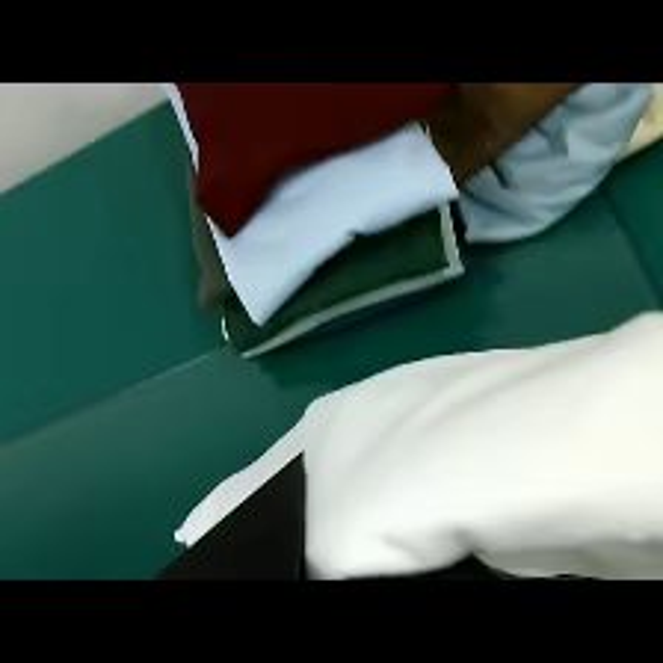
The camera sees the spot at pixel (398, 279) at a depth of forty-nine centimetres.
The distance of the spot at pixel (250, 146) from the spot at pixel (409, 110) is about eleven centimetres.
Measured from the camera, the spot at pixel (534, 241) is fifty-four centimetres away.
The distance between the camera and the spot at pixel (69, 167) comes out to seventy-one centimetres.
The distance from the camera to the spot at pixel (250, 146) is forty-seven centimetres.
The camera sees the spot at pixel (19, 448) at a depth of sixty-five centimetres.
distance from the spot at pixel (398, 279) to the spot at pixel (19, 448) is roughly forty centimetres
Along the camera's viewing axis, the spot at pixel (409, 110) is forty-five centimetres out.
